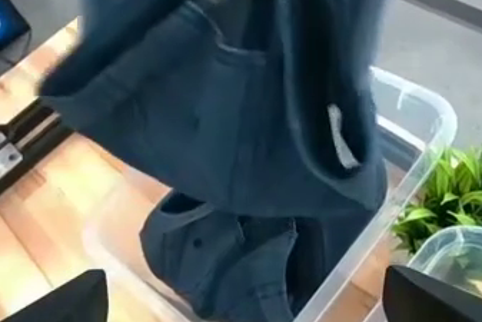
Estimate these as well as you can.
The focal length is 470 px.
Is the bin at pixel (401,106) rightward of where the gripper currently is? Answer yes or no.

yes

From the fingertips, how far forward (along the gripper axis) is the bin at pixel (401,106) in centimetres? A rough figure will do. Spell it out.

twenty-seven centimetres

